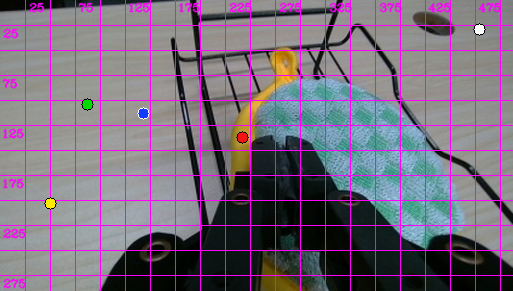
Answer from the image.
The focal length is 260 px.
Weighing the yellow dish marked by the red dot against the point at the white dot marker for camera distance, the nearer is the yellow dish marked by the red dot.
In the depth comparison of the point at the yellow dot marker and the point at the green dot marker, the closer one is the point at the yellow dot marker.
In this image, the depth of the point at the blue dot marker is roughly 20.6 cm.
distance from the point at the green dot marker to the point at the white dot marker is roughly 42.9 cm
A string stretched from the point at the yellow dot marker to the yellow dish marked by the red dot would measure 13.3 cm.
